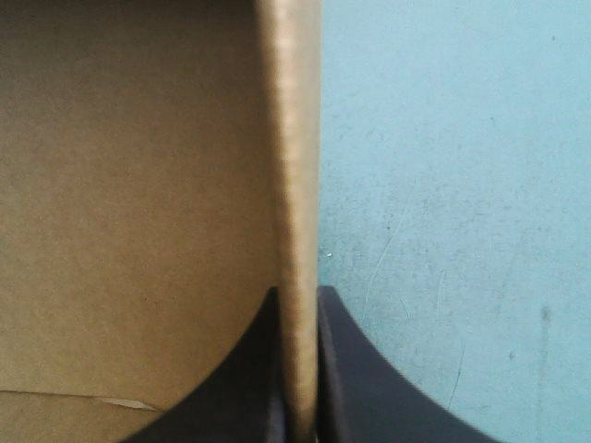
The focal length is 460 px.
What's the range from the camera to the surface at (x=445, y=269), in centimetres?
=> 32.6 cm
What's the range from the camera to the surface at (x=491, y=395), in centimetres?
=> 30.5 cm
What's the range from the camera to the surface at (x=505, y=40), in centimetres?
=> 37.2 cm
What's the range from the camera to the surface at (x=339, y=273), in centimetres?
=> 32.7 cm
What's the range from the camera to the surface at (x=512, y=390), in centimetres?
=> 30.6 cm
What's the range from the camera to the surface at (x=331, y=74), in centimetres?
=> 36.7 cm
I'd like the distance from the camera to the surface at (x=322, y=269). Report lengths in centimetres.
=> 32.7 cm
